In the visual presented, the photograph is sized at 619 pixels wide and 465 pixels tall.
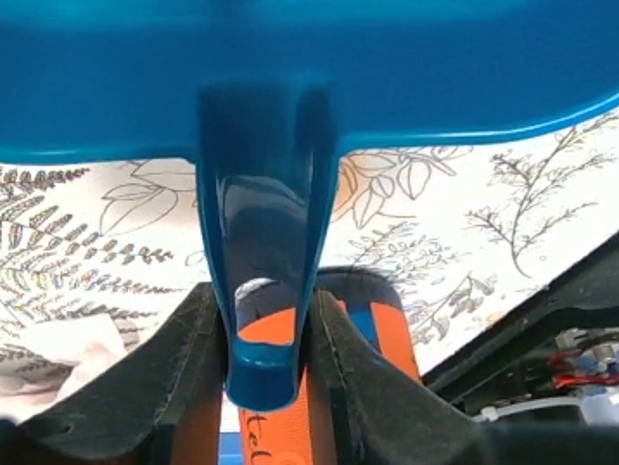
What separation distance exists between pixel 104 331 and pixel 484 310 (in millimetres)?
137

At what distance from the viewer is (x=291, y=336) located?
0.398 ft

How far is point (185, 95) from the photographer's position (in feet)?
0.31

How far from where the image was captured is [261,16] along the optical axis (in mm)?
105

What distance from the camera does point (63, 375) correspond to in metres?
0.24

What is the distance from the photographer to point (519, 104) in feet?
0.31

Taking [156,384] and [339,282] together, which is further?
[339,282]

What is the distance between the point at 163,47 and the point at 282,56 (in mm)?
18

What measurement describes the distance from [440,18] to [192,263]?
103 millimetres

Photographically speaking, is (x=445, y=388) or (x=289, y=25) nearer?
(x=289, y=25)

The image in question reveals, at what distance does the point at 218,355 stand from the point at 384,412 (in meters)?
0.05

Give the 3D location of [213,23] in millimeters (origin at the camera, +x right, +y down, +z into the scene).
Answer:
(-15, -33, 105)

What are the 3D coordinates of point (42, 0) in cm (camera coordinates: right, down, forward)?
(-4.0, -3.5, 9.9)

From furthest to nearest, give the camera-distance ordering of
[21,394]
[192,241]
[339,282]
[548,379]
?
[548,379], [21,394], [339,282], [192,241]

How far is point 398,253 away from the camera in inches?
7.87

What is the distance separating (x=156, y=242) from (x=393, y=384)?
0.315 ft

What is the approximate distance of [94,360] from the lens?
22.9cm

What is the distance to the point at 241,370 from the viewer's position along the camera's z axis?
125 millimetres

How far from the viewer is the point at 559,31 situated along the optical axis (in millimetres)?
100

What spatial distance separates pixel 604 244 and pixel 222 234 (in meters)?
0.17

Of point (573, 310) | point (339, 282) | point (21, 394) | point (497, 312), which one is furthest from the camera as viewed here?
point (573, 310)

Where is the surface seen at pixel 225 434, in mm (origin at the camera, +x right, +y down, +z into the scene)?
(-45, 109, 365)

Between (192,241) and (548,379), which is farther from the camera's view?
(548,379)
